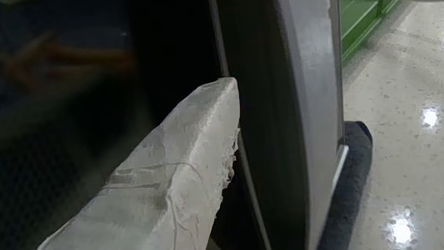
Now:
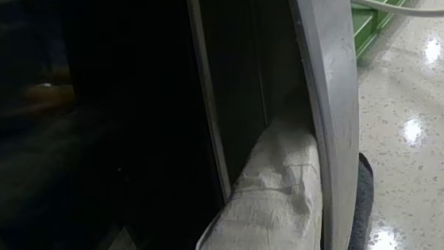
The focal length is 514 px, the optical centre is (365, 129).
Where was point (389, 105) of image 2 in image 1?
[391, 82]
